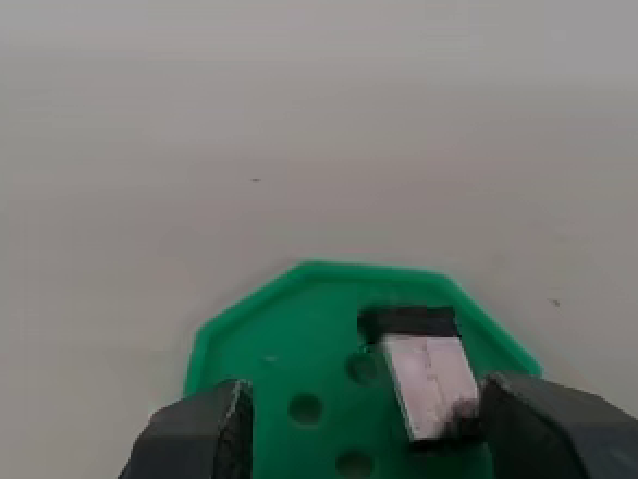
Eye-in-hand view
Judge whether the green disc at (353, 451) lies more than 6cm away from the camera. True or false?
true
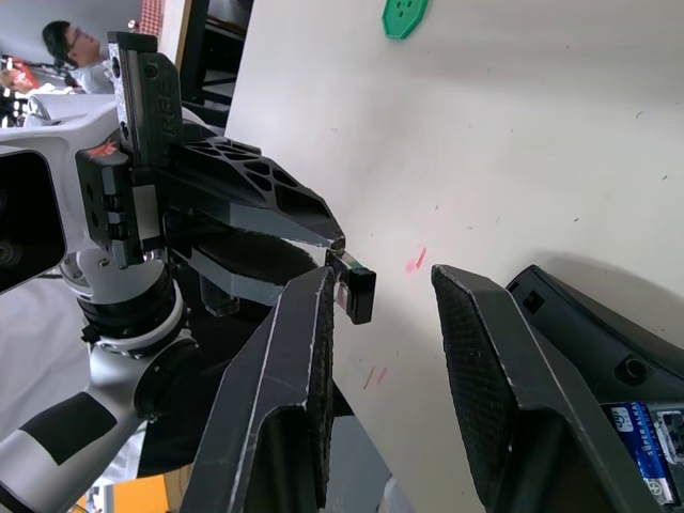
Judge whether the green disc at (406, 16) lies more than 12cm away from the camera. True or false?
true
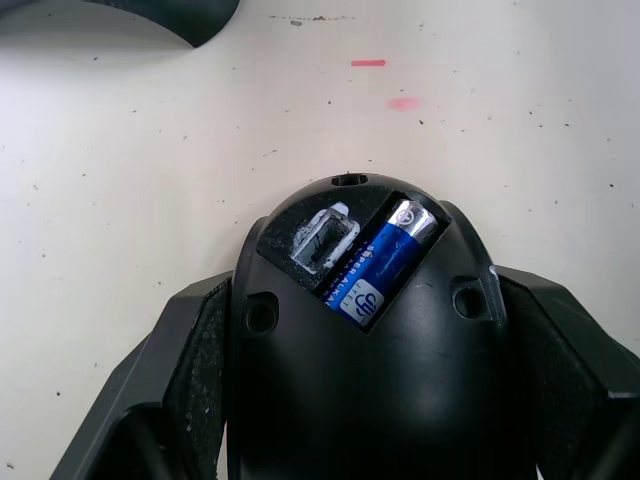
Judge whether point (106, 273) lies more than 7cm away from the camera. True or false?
true
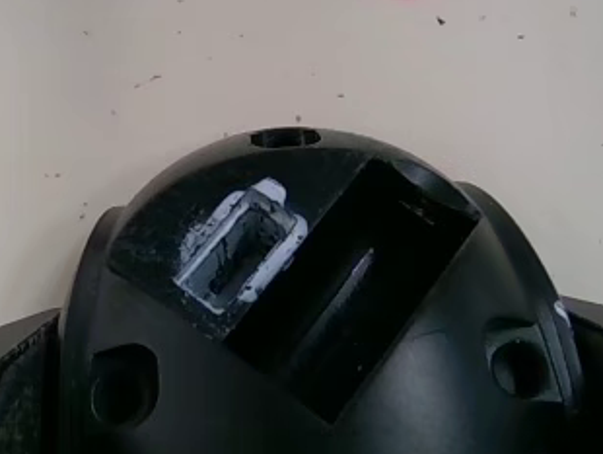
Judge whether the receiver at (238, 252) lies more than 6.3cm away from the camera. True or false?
true
